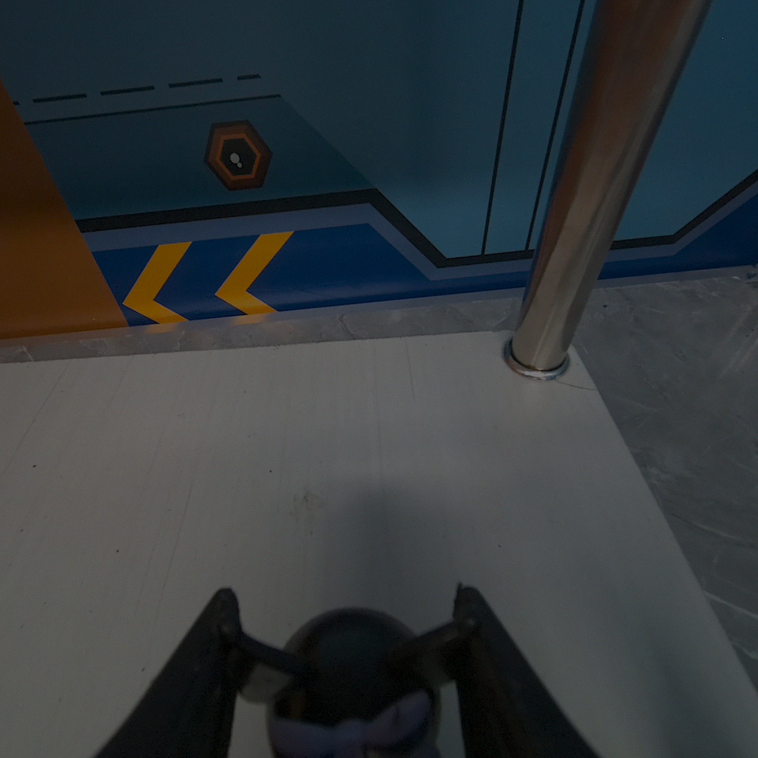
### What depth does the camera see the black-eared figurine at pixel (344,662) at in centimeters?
8.6

